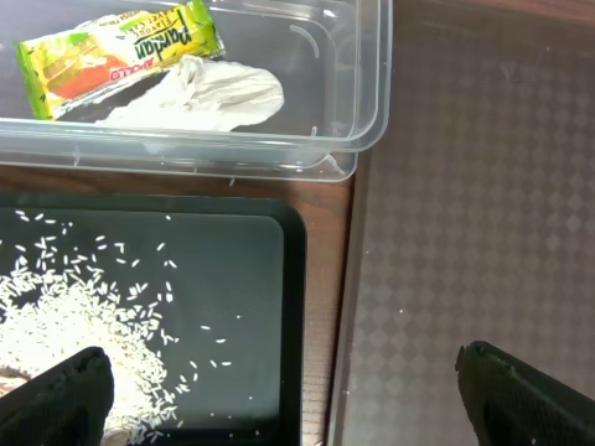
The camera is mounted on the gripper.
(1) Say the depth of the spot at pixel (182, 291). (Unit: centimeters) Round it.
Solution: 29
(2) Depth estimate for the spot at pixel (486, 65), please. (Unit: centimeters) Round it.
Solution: 34
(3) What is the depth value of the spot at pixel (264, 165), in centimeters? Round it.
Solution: 30
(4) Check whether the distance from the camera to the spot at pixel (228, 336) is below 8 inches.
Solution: no
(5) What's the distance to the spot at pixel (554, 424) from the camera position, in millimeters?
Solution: 62
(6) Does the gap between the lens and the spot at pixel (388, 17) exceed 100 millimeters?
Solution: yes
